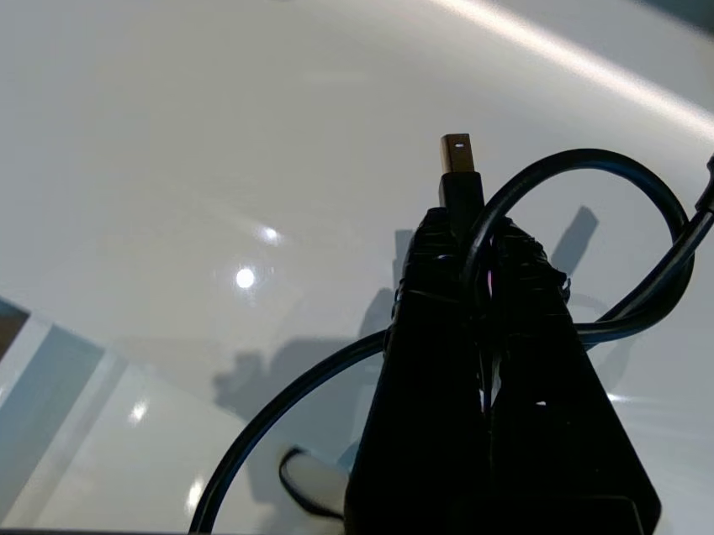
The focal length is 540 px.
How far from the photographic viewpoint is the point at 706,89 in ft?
0.694

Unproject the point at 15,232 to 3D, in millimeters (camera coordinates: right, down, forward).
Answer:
(-121, -13, 206)

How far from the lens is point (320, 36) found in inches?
8.71

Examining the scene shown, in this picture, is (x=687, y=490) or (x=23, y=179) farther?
(x=23, y=179)

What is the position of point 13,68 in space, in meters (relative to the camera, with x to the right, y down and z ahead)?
(-0.131, -0.077, 0.221)

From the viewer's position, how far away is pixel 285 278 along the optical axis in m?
0.200

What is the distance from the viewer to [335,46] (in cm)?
22.0

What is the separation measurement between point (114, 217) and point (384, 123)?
10.6 cm

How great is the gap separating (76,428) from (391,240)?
0.216m

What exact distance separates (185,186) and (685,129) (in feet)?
0.660

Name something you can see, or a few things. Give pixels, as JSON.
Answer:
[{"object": "black charging cable", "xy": [595, 159]}]

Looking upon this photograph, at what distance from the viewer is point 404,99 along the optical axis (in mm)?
214

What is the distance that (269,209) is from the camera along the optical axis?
0.675 ft

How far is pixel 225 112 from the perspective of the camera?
0.705 ft

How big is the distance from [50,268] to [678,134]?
9.68 inches

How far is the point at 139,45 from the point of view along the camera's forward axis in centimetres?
22.2

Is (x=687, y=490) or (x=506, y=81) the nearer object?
(x=687, y=490)
